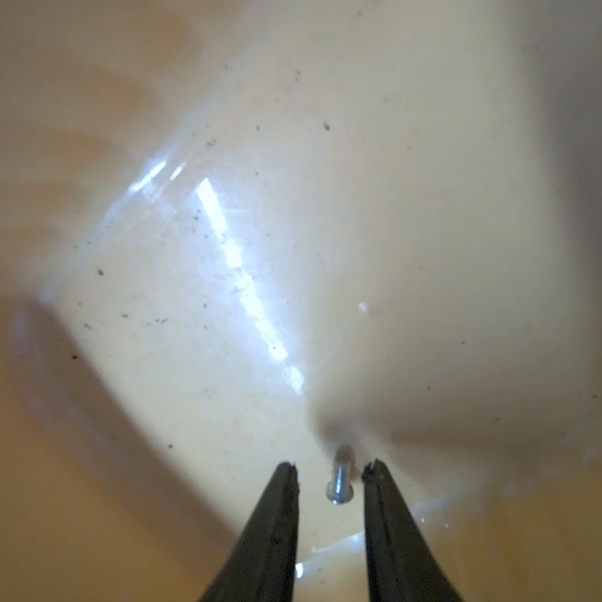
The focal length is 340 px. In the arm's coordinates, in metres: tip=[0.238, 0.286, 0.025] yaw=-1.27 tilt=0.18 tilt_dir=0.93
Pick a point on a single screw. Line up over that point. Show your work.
Single screw: pixel (339, 477)
Where the gripper would land: (333, 442)
Error right in the image ≈ 0.002 m
Error up in the image ≈ -0.010 m
Image right, in the arm's axes = (cos(yaw), sin(yaw)) = (cos(-1.27), sin(-1.27)) = (0.296, -0.955)
Image up, in the arm's axes = (-sin(yaw), cos(yaw)) = (0.955, 0.296)
Move = error right · image right + error up · image up = 0.002 · (0.296, -0.955) + (-0.010) · (0.955, 0.296) = (-0.009, -0.005) m
Target = tip + move = (0.238, 0.286) + (-0.009, -0.005) = (0.229, 0.281) m
Length of the move = √((-0.009)² + (-0.005)²) = 0.010 m
Lined up to begin with (within 0.02 m)? 0.010 < 0.02, so yes
